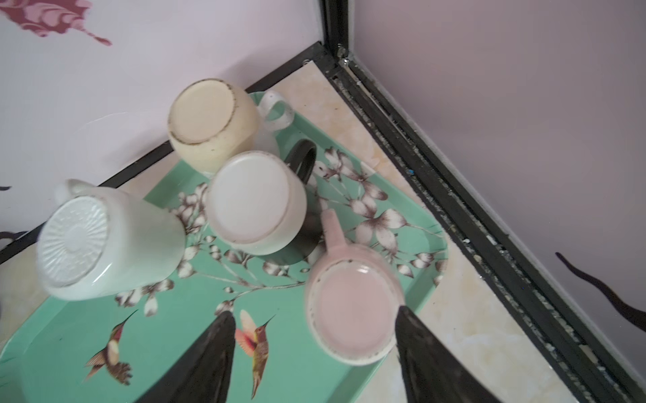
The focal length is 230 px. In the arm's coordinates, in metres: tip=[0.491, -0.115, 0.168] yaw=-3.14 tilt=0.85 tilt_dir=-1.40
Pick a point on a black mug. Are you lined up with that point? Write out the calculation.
Black mug: at (255, 202)
Spot straight below the gripper: (324, 309)
Gap right in the image ~ -0.048 m
Gap up in the image ~ 0.064 m
Image right, in the arm's axes = (cos(yaw), sin(yaw)) = (cos(-3.14), sin(-3.14)) = (-1.000, -0.002)
Image up, in the arm's axes = (-sin(yaw), cos(yaw)) = (0.002, -1.000)
Move = gap right * image right + gap up * image up = -0.048 * (-1.000, -0.002) + 0.064 * (0.002, -1.000) = (0.048, -0.064) m
New position = tip + move = (0.491, -0.115) + (0.048, -0.064) = (0.539, -0.179) m
Length of the move = sqrt(0.048**2 + (-0.064)**2) = 0.080 m
Lined up (within 0.02 m)? 0.080 >= 0.02, so no
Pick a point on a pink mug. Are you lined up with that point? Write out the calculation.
Pink mug: at (353, 306)
Spot straight below the gripper: (324, 309)
Gap right in the image ~ 0.017 m
Gap up in the image ~ 0.001 m
Image right, in the arm's axes = (cos(yaw), sin(yaw)) = (cos(-3.14), sin(-3.14)) = (-1.000, -0.002)
Image up, in the arm's axes = (-sin(yaw), cos(yaw)) = (0.002, -1.000)
Move = gap right * image right + gap up * image up = 0.017 * (-1.000, -0.002) + 0.001 * (0.002, -1.000) = (-0.017, -0.001) m
New position = tip + move = (0.491, -0.115) + (-0.017, -0.001) = (0.474, -0.116) m
Length of the move = sqrt((-0.017)**2 + (-0.001)**2) = 0.017 m
Lined up (within 0.02 m)? 0.017 < 0.02, so yes
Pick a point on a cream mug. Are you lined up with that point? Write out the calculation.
Cream mug: at (213, 118)
Spot straight below the gripper: (324, 309)
Gap right in the image ~ -0.096 m
Gap up in the image ~ 0.141 m
Image right, in the arm's axes = (cos(yaw), sin(yaw)) = (cos(-3.14), sin(-3.14)) = (-1.000, -0.002)
Image up, in the arm's axes = (-sin(yaw), cos(yaw)) = (0.002, -1.000)
Move = gap right * image right + gap up * image up = -0.096 * (-1.000, -0.002) + 0.141 * (0.002, -1.000) = (0.096, -0.141) m
New position = tip + move = (0.491, -0.115) + (0.096, -0.141) = (0.587, -0.256) m
Length of the move = sqrt(0.096**2 + (-0.141)**2) = 0.171 m
Lined up (within 0.02 m)? 0.171 >= 0.02, so no
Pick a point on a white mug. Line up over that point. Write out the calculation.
White mug: at (105, 244)
Spot straight below the gripper: (324, 309)
Gap right in the image ~ -0.182 m
Gap up in the image ~ 0.041 m
Image right, in the arm's axes = (cos(yaw), sin(yaw)) = (cos(-3.14), sin(-3.14)) = (-1.000, -0.002)
Image up, in the arm's axes = (-sin(yaw), cos(yaw)) = (0.002, -1.000)
Move = gap right * image right + gap up * image up = -0.182 * (-1.000, -0.002) + 0.041 * (0.002, -1.000) = (0.182, -0.041) m
New position = tip + move = (0.491, -0.115) + (0.182, -0.041) = (0.673, -0.156) m
Length of the move = sqrt(0.182**2 + (-0.041)**2) = 0.187 m
Lined up to begin with (within 0.02 m)? 0.187 >= 0.02, so no
